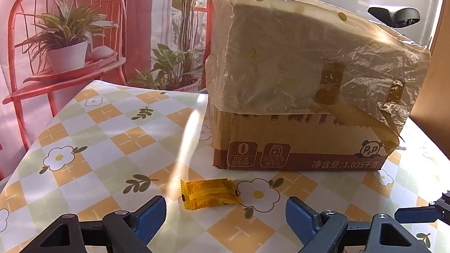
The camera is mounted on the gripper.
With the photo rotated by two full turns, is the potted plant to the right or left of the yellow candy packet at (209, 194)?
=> left
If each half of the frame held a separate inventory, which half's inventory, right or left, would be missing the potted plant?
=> right
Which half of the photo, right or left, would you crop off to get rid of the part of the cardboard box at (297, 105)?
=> right
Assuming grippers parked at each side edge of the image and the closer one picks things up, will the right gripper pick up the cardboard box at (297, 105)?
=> yes
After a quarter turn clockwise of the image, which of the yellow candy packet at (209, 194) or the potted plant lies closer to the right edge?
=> the potted plant
